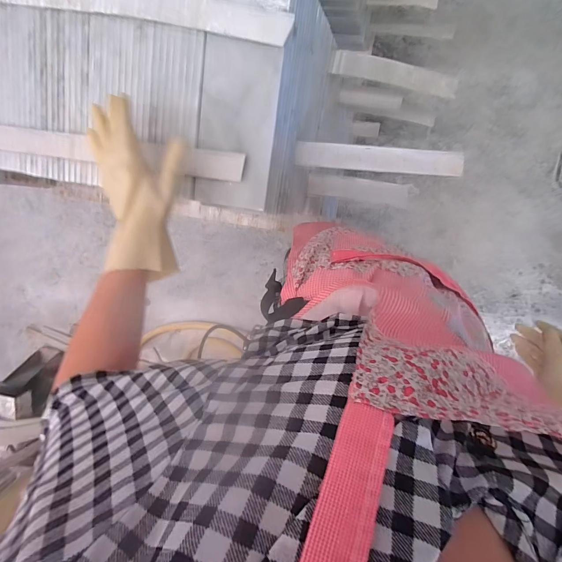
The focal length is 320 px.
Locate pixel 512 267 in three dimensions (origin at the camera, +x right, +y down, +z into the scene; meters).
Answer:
(0.779, -0.047, 1.077)

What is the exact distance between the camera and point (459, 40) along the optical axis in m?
0.964

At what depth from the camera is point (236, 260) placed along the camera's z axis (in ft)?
4.347

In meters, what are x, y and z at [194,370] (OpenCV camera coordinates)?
(-0.065, 0.068, 0.243)

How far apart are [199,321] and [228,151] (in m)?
1.135

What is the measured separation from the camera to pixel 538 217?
1021 mm

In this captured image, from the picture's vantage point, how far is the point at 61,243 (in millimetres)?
1424

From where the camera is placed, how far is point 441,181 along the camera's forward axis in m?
1.055

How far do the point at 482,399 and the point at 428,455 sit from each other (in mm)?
64

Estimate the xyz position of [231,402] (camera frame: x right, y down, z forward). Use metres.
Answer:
(-0.030, 0.074, 0.194)

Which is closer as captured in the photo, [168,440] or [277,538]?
[277,538]

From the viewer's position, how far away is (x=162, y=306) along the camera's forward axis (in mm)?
1410

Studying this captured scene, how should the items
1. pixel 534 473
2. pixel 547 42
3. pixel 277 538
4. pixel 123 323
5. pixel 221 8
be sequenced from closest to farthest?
pixel 277 538 < pixel 534 473 < pixel 123 323 < pixel 221 8 < pixel 547 42

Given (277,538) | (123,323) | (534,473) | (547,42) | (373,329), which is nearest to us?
(277,538)

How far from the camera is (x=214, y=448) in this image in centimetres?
16.9

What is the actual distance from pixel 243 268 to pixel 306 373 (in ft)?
3.807

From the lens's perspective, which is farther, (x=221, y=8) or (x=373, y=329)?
(x=221, y=8)

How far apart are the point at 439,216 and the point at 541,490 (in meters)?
1.071

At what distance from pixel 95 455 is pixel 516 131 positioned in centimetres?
125.8

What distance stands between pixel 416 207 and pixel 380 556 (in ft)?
3.676

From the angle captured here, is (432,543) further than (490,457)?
No

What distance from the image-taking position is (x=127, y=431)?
8.20 inches

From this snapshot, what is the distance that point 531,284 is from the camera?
1.076m
